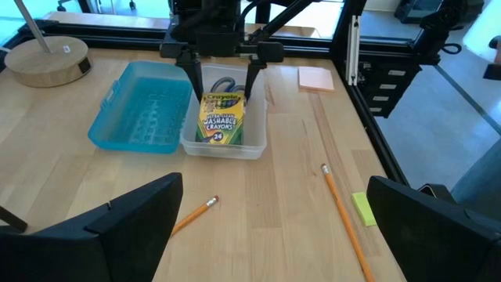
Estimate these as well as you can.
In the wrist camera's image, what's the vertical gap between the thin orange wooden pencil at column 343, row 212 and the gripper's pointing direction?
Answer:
159 millimetres down in the tool frame.
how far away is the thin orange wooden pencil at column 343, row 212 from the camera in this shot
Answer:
358 millimetres, roughly.
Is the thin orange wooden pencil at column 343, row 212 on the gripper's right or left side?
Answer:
The answer is right.
